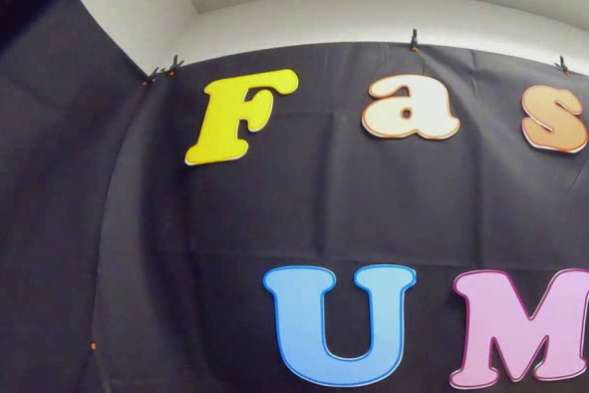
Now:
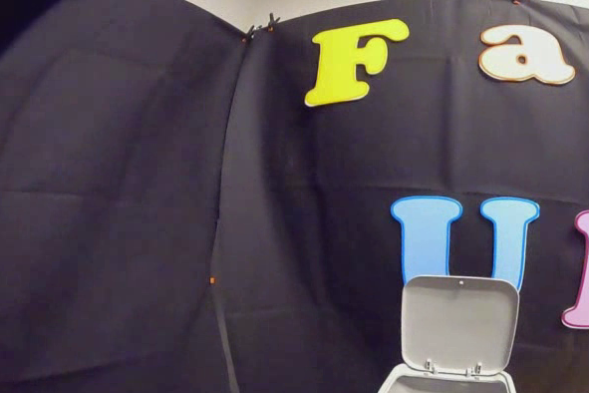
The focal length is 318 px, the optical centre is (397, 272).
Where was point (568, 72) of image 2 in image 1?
[453, 125]
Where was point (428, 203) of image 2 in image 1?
[300, 274]
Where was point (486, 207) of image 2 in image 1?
[361, 276]
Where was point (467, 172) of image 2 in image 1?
[341, 238]
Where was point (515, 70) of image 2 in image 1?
[398, 125]
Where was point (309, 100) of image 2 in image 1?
[189, 158]
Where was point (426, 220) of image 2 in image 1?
[298, 292]
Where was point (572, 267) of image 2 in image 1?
[454, 331]
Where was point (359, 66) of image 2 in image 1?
[242, 122]
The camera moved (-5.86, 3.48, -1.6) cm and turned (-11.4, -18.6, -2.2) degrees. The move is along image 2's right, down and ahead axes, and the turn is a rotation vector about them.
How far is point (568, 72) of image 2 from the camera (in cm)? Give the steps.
Match in image 1: (453, 125)
Lens distortion: too large to triangulate
Depth by eye ≈ 54.5 cm
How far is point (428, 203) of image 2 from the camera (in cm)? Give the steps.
Match in image 1: (300, 274)
Lens distortion: too large to triangulate
Depth by eye ≈ 72.4 cm
